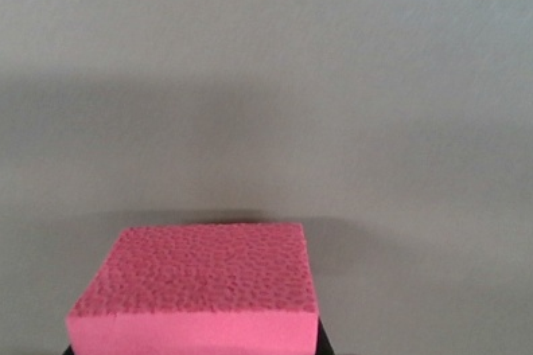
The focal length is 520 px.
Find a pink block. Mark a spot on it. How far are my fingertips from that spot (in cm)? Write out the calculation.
Where the fingertips would meet: at (205, 327), depth ≈ 16.4 cm
Pink block: at (193, 324), depth ≈ 11.2 cm
Forward = object depth - fingertip depth = 11.2 - 16.4 = -5.2 cm
Right of the fingertips ≈ 0.1 cm
Down from the fingertips ≈ -1.9 cm
Straight-line distance = √(forward² + right² + down²) = √((-5.2)² + 0.1² + (-1.9)²) = 5.5 cm
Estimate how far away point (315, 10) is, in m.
0.185
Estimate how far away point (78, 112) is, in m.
0.195
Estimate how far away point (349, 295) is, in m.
0.203
